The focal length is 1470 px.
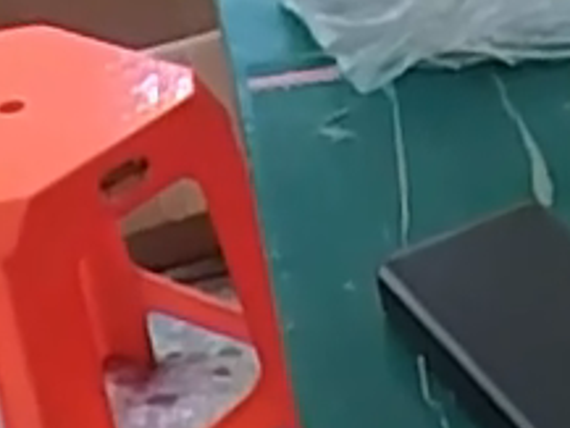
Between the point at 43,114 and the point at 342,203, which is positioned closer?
the point at 342,203

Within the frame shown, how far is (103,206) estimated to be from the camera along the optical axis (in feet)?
4.364

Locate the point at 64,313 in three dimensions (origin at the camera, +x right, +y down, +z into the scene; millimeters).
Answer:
(-197, 90, 1355)

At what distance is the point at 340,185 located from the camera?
64.4 cm

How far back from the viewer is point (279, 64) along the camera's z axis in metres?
0.778

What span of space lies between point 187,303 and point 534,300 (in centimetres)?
126.6

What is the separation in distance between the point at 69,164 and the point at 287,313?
79.6 centimetres

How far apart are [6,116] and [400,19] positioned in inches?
33.51

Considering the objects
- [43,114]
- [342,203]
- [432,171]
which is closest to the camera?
[342,203]

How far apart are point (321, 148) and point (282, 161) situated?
19 mm

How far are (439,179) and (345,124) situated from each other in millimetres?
57

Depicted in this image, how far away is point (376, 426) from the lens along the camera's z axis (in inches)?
20.15

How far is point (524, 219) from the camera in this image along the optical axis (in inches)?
21.80

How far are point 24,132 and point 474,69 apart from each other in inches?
30.22

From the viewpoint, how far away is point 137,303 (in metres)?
1.814

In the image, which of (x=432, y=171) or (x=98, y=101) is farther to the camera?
(x=98, y=101)

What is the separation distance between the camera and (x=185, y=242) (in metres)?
1.937

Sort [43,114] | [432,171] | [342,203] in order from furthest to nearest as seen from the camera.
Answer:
1. [43,114]
2. [432,171]
3. [342,203]

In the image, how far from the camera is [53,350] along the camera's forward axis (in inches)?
53.95

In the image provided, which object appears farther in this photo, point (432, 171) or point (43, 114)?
point (43, 114)

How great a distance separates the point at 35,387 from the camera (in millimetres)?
1392

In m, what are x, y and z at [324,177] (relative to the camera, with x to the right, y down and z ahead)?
(0.018, -0.016, 0.656)

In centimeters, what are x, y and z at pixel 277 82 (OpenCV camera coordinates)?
(-0.3, -6.5, 74.2)
